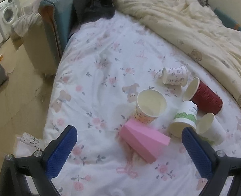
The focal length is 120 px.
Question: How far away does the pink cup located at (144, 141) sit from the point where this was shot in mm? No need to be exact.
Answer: 219

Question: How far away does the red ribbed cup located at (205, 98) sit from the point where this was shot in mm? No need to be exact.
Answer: 283

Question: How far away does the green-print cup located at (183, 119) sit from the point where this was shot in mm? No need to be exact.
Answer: 241

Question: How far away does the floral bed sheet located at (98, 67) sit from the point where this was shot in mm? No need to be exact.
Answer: 375

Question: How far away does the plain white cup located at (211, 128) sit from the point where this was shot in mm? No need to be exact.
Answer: 232

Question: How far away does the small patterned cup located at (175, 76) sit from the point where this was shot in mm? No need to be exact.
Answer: 337

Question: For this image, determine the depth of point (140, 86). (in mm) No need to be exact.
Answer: 356

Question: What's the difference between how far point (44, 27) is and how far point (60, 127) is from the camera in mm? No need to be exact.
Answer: 86

